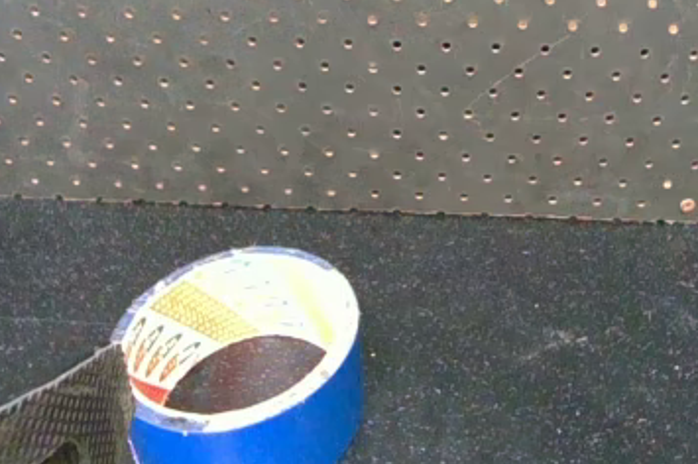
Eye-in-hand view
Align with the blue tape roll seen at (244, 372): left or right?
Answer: Easy: left.
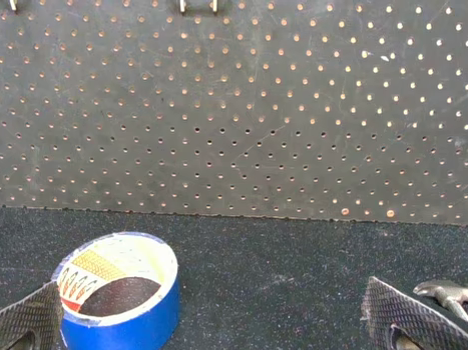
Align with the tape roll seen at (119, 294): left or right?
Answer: Easy: left.
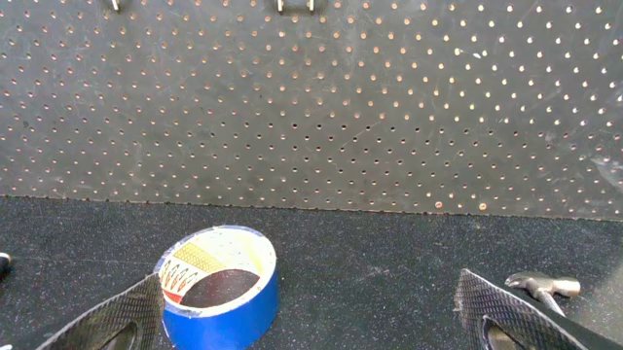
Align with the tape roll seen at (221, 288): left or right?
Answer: Easy: left.
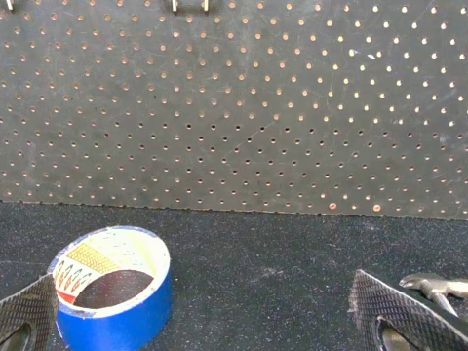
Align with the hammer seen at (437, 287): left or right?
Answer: Easy: right.
